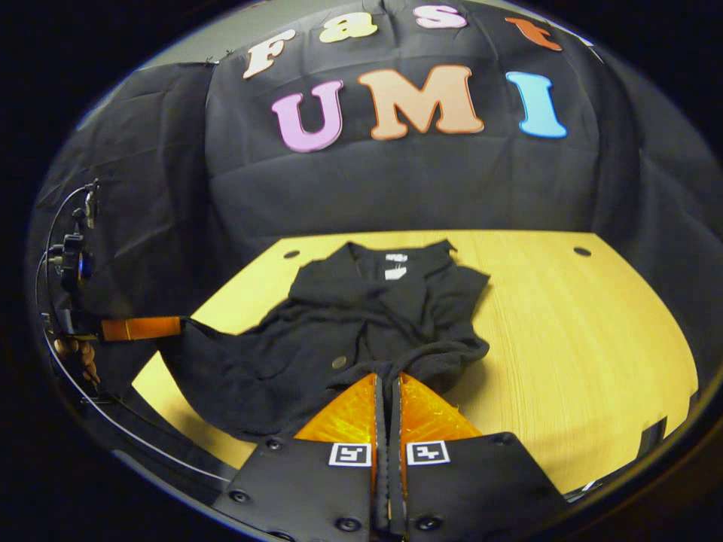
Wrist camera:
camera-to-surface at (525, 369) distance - 24.7 centimetres.
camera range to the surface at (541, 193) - 63.3 centimetres.
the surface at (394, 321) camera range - 37.0 centimetres.
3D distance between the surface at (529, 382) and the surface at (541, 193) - 72.3 centimetres.
